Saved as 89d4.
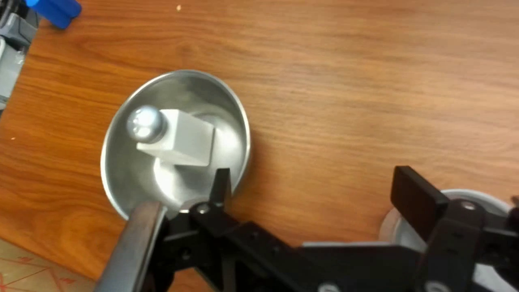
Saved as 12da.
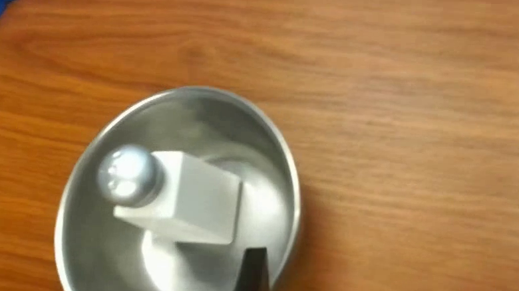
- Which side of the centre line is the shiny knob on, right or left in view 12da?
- left
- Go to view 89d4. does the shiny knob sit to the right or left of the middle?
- left
